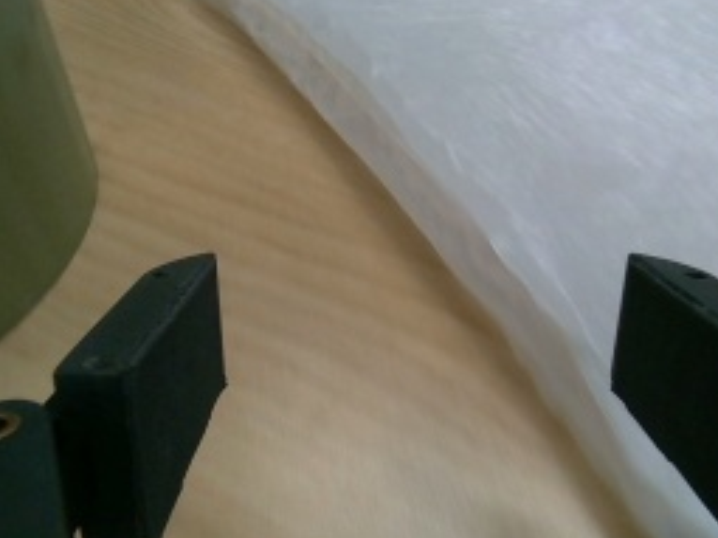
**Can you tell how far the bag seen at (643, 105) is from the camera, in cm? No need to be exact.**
Around 23 centimetres.

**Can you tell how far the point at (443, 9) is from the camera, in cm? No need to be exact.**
Around 28 centimetres.

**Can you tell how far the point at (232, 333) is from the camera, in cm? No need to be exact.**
Around 17 centimetres.

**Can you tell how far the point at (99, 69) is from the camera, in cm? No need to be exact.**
Around 26 centimetres.

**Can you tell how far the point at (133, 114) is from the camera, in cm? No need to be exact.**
Around 24 centimetres.

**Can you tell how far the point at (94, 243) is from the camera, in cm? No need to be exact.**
Around 20 centimetres.

